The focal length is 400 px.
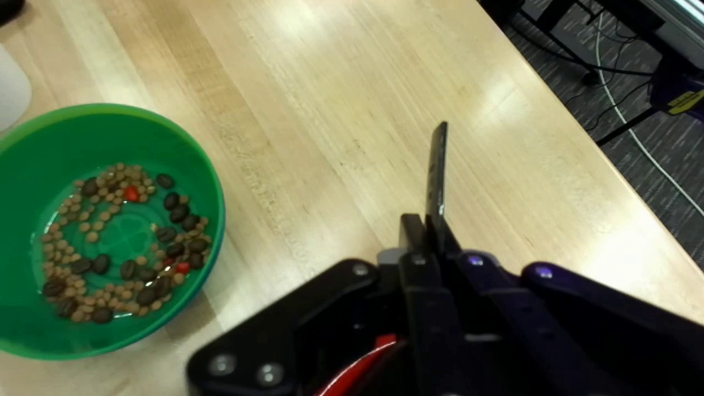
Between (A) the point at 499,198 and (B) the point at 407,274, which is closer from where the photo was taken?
(B) the point at 407,274

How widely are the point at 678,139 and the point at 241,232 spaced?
183.7 cm

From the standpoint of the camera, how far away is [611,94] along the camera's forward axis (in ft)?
5.113

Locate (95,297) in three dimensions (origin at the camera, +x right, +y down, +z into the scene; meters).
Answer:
(-0.136, 0.053, 0.214)

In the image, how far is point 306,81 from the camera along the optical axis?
288 millimetres

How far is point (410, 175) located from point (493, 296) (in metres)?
0.176

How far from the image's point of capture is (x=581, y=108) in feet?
4.999

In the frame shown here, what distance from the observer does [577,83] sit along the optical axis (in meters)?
1.559

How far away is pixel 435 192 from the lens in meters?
0.153

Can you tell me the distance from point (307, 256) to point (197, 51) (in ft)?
0.542

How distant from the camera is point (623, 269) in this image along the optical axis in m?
0.267

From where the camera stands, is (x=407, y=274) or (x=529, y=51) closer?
(x=407, y=274)

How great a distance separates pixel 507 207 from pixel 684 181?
1629mm

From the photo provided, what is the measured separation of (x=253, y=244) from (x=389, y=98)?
5.52 inches

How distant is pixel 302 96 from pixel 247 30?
0.067m

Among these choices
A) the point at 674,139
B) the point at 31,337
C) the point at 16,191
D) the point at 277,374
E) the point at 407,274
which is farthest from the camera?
the point at 674,139

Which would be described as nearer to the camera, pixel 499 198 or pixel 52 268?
pixel 52 268

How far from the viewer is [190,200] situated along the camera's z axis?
9.38 inches

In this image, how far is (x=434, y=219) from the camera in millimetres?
156

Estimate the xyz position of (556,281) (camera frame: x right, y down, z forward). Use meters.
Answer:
(0.058, 0.024, 0.114)

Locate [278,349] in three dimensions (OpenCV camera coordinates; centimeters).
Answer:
(-1.6, 3.3, 8.8)

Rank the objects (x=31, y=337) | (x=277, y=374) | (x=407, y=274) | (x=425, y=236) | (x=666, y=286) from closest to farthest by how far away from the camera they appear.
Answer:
(x=277, y=374), (x=407, y=274), (x=425, y=236), (x=31, y=337), (x=666, y=286)

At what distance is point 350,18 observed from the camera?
0.309 metres
